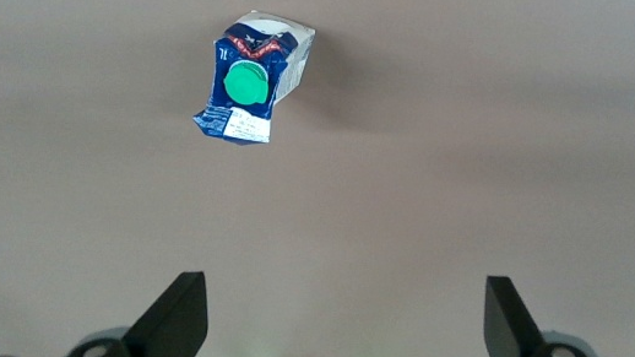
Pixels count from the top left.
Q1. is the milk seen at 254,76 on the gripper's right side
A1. no

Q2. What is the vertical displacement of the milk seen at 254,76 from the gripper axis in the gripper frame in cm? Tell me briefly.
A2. Move 6.5 centimeters up.

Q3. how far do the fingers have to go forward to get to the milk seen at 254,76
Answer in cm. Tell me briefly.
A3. 21.3 centimeters ahead.

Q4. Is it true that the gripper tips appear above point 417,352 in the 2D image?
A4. Yes.

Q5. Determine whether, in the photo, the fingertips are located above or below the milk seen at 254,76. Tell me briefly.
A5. The fingertips appear below the milk seen at 254,76 in the photo.

